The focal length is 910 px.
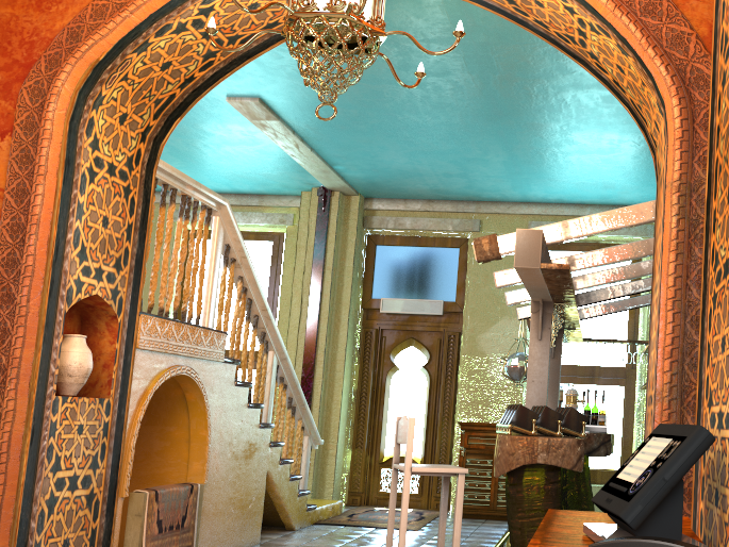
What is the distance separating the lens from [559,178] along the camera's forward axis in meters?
11.4

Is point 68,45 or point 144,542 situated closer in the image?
point 68,45

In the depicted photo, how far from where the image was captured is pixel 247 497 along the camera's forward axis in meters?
8.86

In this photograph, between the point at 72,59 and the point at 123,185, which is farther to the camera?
the point at 123,185

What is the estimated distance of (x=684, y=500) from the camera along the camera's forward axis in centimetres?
455

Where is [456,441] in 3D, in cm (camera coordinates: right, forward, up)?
(133, 1265, -236)

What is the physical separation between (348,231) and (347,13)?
8.94 metres

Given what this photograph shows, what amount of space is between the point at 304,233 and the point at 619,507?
11.4 meters

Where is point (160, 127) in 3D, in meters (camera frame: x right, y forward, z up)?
(-1.41, 6.81, 1.02)

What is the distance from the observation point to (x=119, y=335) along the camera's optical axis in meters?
6.54

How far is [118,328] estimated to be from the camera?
6.53 meters

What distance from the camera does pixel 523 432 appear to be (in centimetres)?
620

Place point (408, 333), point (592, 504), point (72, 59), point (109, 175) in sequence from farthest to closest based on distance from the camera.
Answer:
1. point (408, 333)
2. point (592, 504)
3. point (109, 175)
4. point (72, 59)

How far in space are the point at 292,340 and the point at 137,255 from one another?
21.4 ft

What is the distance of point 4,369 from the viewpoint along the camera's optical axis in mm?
5650

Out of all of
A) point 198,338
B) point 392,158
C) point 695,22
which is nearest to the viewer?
point 695,22

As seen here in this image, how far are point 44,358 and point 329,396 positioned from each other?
24.1 ft

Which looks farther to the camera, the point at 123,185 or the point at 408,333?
the point at 408,333

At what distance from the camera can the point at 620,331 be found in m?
12.4

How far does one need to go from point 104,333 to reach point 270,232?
753cm

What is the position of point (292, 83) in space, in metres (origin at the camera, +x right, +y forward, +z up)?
(-0.68, 9.08, 1.82)

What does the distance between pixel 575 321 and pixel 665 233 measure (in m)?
4.04

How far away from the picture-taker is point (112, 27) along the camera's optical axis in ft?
19.0
